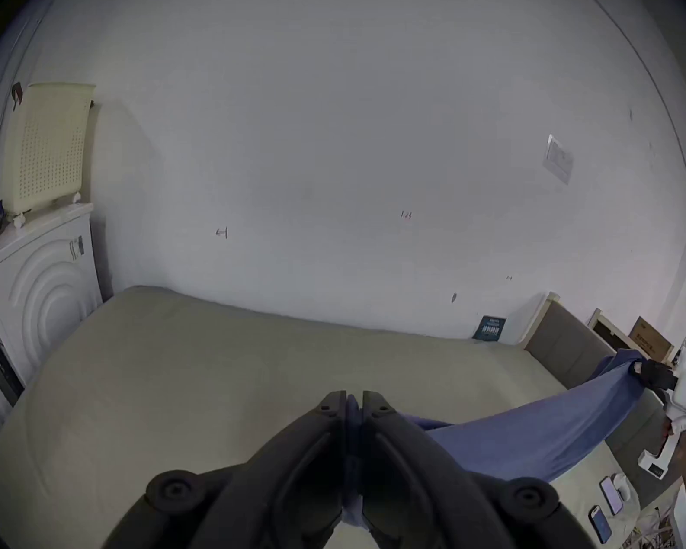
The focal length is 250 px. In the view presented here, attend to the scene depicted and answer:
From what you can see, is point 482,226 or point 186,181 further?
point 482,226

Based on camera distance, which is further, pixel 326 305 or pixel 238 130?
pixel 326 305

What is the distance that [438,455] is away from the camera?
0.185 feet

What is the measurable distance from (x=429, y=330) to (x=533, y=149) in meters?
0.94

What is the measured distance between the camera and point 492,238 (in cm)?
88.8

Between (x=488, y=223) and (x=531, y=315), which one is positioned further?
(x=531, y=315)

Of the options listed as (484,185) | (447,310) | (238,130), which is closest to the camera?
(238,130)

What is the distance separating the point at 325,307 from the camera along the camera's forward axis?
3.085 feet

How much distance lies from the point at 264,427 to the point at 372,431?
1.723 ft

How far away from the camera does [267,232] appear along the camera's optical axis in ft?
2.73

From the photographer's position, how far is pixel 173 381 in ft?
1.63

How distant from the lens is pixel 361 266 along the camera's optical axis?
0.90 meters

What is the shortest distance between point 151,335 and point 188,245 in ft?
1.20

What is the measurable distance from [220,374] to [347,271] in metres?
0.55

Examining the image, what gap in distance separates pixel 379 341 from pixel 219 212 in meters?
0.76

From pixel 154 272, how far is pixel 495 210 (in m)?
1.42

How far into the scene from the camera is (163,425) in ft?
1.24

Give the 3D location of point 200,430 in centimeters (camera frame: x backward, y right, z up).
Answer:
(-40.9, -32.1, -33.4)

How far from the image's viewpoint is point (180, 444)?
35.7 centimetres

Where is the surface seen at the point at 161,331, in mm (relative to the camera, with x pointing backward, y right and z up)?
(-640, -586, -171)

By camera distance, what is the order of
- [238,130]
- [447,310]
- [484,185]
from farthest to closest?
[447,310]
[484,185]
[238,130]

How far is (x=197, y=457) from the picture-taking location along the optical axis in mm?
348

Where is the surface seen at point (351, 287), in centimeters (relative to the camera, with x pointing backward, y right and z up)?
(-92.1, 3.3, -4.9)
